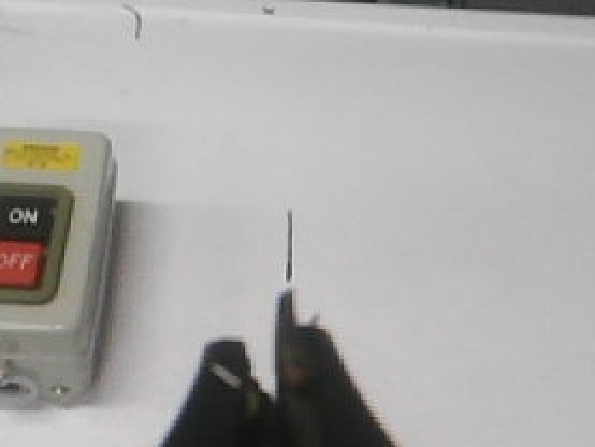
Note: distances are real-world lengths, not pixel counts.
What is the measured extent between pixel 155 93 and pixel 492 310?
0.186m

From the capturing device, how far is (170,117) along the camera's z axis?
0.492 m

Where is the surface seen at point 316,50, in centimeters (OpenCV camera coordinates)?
(1.0, -8.7, 52.9)

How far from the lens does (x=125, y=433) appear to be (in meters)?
0.391

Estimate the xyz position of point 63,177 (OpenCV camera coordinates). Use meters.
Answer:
(-0.089, -0.017, 0.397)

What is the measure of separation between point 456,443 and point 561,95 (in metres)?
0.200

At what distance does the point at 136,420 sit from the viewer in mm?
394

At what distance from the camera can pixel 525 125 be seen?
0.508 metres

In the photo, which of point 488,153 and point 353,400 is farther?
point 488,153

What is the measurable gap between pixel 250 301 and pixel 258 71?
135 millimetres

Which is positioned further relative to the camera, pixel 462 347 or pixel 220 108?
pixel 220 108

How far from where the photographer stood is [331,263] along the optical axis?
1.472 feet

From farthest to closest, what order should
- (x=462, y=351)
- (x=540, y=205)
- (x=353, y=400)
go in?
(x=540, y=205) > (x=462, y=351) > (x=353, y=400)

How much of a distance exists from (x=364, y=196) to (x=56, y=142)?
0.461 ft

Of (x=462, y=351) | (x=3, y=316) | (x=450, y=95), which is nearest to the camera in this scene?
(x=3, y=316)

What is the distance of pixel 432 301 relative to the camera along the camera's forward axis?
44.1cm

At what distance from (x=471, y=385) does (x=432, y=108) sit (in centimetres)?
14.9

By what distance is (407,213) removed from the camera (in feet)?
1.537

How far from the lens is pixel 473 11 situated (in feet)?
1.848

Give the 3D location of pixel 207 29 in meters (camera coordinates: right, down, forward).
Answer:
(-0.046, -0.099, 0.532)

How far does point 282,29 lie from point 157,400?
0.219 metres

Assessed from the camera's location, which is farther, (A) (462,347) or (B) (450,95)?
(B) (450,95)

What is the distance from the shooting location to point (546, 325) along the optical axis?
0.439m
